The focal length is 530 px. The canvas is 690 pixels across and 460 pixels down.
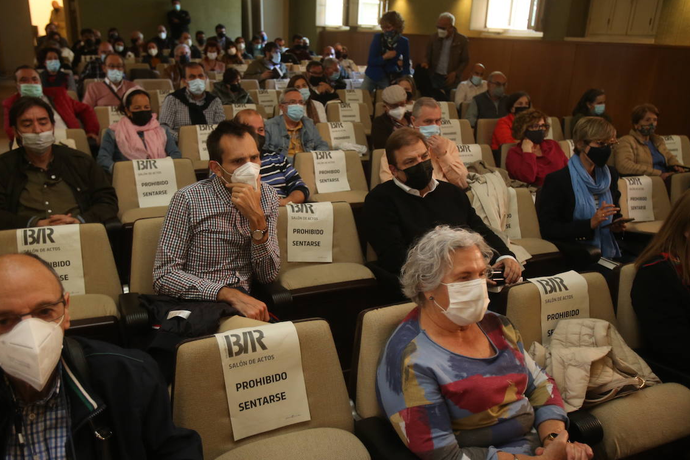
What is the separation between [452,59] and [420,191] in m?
5.29

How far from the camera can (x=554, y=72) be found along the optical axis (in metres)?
8.44

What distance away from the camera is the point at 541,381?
1.65 meters

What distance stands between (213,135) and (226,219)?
15.2 inches

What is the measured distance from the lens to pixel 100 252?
2.20 metres

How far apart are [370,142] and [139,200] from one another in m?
2.76

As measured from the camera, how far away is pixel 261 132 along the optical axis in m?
3.64

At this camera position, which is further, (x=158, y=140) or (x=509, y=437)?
(x=158, y=140)

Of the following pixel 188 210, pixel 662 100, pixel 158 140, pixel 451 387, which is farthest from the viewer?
pixel 662 100

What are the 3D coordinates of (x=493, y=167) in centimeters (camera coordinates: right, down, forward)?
(113, -47, 404)

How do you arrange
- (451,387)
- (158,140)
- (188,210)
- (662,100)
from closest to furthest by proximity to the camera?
(451,387)
(188,210)
(158,140)
(662,100)

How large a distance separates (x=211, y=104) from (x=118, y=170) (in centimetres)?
186

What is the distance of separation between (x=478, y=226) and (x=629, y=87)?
19.2 feet

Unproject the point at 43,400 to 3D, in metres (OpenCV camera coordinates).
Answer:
(-0.66, 0.37, 1.14)

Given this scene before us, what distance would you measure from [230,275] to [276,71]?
6902 millimetres

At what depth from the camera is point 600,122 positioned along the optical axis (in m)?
3.06

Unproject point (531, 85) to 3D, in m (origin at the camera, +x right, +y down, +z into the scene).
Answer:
(3.13, -2.43, 8.97)

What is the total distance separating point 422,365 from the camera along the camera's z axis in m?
1.46

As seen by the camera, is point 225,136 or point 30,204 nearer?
point 225,136

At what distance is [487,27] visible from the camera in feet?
34.0

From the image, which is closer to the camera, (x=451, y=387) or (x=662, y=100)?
(x=451, y=387)

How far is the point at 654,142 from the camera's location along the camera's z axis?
15.8 ft

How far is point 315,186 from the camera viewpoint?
364cm
